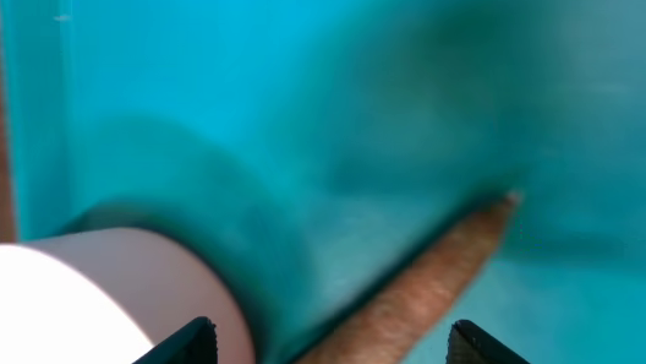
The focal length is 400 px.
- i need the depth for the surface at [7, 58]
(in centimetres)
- approximately 14.8 centimetres
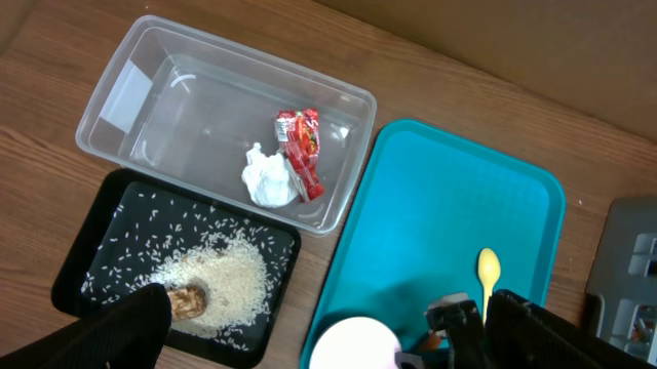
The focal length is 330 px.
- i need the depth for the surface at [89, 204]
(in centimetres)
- approximately 45.6 centimetres
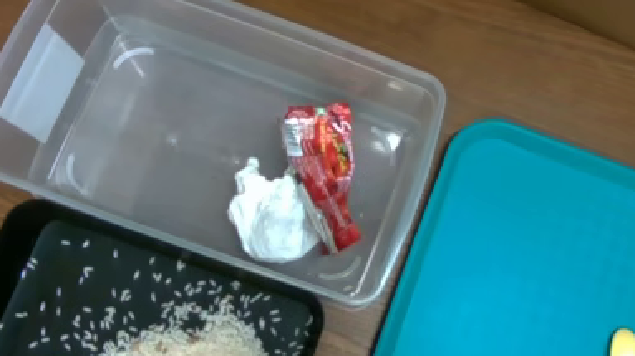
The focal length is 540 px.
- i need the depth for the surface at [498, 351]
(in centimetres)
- approximately 45.5 centimetres
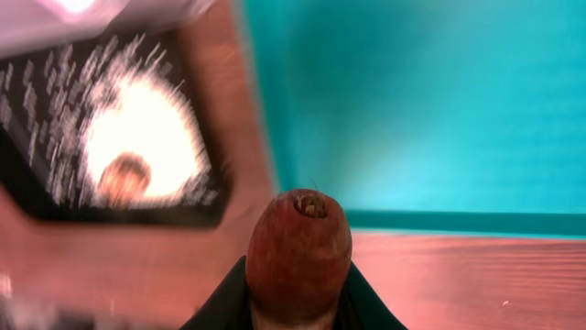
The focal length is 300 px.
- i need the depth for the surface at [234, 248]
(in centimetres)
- approximately 35.6 centimetres
